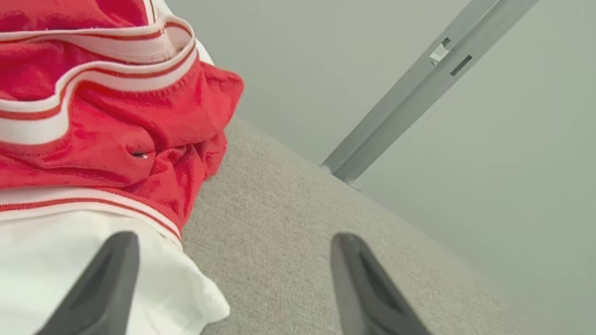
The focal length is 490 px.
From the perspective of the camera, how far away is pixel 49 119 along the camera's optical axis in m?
0.198

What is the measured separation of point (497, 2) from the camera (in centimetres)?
73.1

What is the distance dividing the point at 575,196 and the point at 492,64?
31.4 centimetres

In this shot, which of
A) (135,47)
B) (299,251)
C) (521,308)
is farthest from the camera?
(521,308)

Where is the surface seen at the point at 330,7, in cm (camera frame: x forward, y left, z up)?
(71.0, -4.1, 21.8)

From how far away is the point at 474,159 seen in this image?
86.7cm

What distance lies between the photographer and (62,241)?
192mm

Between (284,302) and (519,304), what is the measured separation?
1.253ft

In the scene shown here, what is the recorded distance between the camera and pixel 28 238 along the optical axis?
0.616 feet

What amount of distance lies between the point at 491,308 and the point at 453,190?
42.7cm

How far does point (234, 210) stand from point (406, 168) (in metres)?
0.595

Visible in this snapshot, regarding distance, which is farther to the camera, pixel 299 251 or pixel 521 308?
pixel 521 308

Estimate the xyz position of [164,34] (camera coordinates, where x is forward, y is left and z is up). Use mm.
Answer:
(283, 77, 77)

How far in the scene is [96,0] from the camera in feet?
0.876

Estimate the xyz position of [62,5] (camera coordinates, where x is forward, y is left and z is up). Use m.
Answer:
(0.238, 0.118, 0.082)

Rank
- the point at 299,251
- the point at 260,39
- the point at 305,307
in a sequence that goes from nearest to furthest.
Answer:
the point at 305,307, the point at 299,251, the point at 260,39

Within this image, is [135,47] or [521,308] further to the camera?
[521,308]

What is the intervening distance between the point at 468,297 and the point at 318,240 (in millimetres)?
188

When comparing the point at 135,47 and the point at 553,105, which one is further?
the point at 553,105

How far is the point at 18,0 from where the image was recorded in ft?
0.747

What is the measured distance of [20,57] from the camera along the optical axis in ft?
0.732

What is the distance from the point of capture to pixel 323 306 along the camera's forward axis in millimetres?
306
